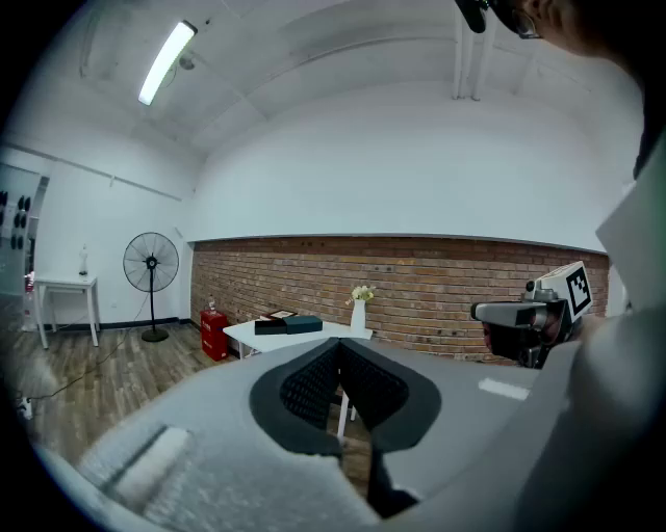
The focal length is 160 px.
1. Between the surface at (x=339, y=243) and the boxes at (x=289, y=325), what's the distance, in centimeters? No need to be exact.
70 cm.
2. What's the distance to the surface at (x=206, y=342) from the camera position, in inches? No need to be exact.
58 in.
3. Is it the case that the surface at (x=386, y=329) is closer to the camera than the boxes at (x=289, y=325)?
No.
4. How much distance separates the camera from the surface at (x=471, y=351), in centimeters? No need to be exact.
80 cm.
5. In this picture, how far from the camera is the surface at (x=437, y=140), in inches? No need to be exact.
33 in.
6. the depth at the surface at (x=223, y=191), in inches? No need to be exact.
68 in.
